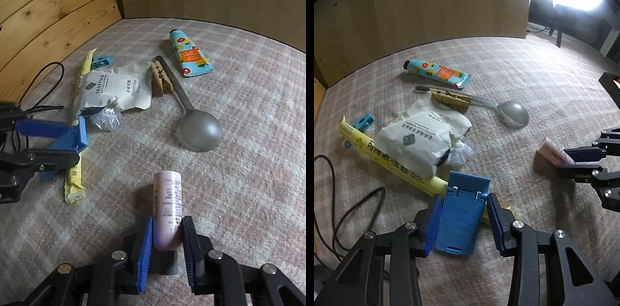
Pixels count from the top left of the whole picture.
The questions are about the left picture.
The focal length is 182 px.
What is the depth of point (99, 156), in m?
0.17
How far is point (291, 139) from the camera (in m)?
0.14
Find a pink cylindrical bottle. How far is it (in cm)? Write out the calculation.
Location: (167, 203)
Opposite edges: (167, 250), (168, 170)
Apparent size = √((168 - 167)² + (250 - 170)²) = 80 px
Real size ≈ 5.4 cm
Depth = focal length × real size / apparent size = 182 × 5.4 / 80 = 12.3 cm
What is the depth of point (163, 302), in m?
0.11
